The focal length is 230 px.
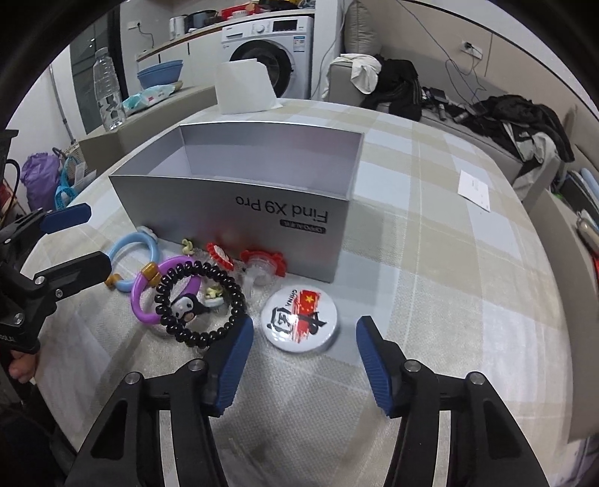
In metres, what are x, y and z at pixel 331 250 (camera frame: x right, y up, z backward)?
(0.014, 0.005, -0.121)

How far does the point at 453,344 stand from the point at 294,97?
4.828 ft

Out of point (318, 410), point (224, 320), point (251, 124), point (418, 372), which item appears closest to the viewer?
point (418, 372)

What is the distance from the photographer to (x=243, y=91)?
356 mm

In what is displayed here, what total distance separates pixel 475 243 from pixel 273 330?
0.19 m

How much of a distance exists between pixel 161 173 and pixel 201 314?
0.15 m

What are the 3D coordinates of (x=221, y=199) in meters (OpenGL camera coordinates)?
(-0.045, 0.032, -0.114)

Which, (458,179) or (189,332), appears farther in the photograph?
(458,179)

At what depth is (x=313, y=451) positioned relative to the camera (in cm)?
8.3

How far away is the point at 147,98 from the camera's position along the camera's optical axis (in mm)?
367

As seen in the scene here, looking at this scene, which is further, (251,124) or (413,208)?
(413,208)

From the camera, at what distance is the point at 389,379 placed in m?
0.07

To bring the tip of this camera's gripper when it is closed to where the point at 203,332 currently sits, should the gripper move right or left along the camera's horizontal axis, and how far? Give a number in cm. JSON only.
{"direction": "left", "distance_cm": 6.1}

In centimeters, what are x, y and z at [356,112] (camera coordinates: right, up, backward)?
(10.7, 31.1, -40.7)

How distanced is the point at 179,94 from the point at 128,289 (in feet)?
2.03

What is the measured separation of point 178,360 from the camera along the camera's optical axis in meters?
0.11

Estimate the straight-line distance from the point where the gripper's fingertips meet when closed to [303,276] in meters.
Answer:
0.03

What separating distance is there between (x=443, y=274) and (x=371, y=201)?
0.09 metres

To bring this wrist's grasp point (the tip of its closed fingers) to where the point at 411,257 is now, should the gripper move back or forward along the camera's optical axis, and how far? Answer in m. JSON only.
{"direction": "forward", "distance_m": 0.033}

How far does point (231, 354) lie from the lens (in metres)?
0.08

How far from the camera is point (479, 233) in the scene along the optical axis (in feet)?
0.61

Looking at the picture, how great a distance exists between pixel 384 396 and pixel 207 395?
0.199ft

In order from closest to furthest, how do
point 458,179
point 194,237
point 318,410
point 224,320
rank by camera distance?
1. point 318,410
2. point 224,320
3. point 194,237
4. point 458,179

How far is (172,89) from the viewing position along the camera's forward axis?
44.6cm

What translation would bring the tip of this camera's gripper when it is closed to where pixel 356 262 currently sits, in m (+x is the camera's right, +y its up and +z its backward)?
(0.033, 0.035, -0.028)

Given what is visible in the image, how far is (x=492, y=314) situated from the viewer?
0.13m

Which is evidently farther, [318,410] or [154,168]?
[154,168]
